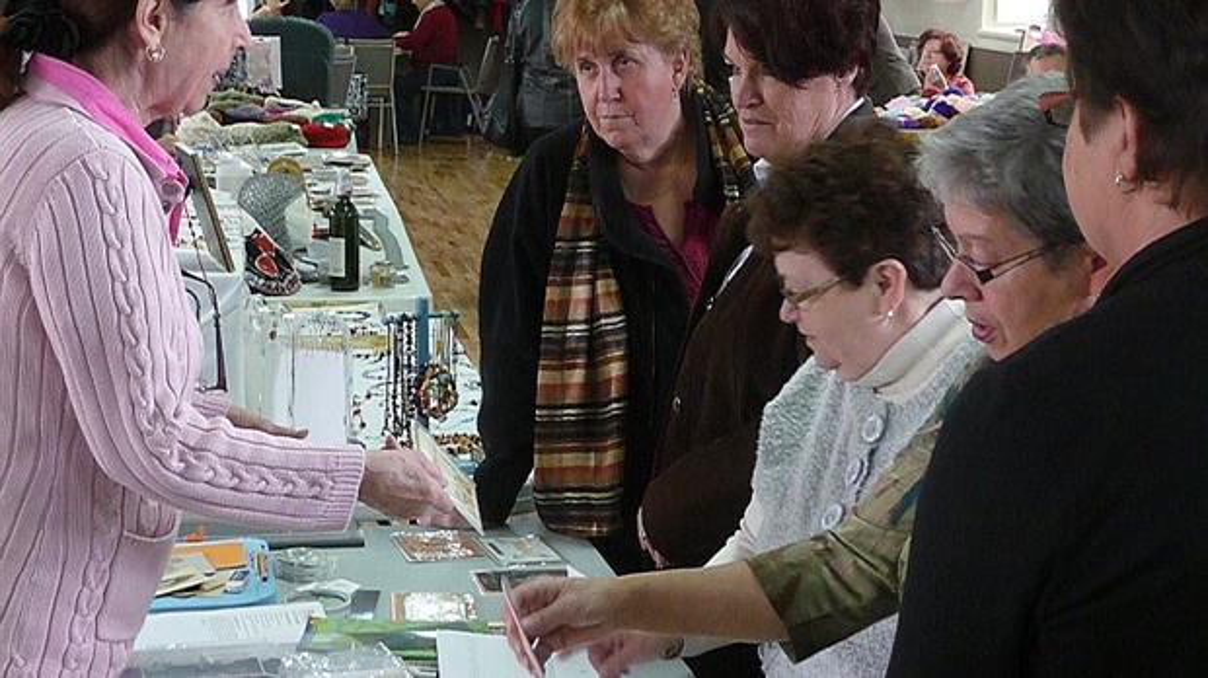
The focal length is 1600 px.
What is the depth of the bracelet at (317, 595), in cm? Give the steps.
Endpoints: (285, 596), (351, 602)
Real size ≈ 9.0 cm
Size in the image = sqrt((351 - 285)^2 + (602 - 596)^2) = 66 px
Distance = focal length * real size / size in the image = 1600 * 9.0 / 66 = 218.2 cm
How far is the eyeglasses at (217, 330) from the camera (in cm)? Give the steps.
Endpoints: (197, 273), (221, 392)
Real size ≈ 19.3 cm
Size in the image = sqrt((221 - 197)^2 + (392 - 273)^2) = 121 px
Distance = focal length * real size / size in the image = 1600 * 19.3 / 121 = 255.2 cm
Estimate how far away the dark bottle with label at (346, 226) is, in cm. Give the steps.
Endpoints: (344, 173), (344, 292)
Real size ≈ 28.2 cm
Size in the image = 292 - 173 = 119 px
Distance = focal length * real size / size in the image = 1600 * 28.2 / 119 = 379.2 cm
